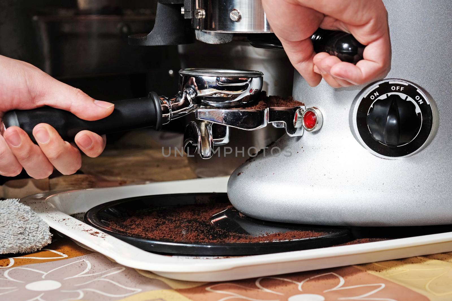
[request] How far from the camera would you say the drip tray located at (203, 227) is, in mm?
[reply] Looks like 559 millimeters.
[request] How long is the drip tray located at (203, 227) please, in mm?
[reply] It's about 215 millimeters long.
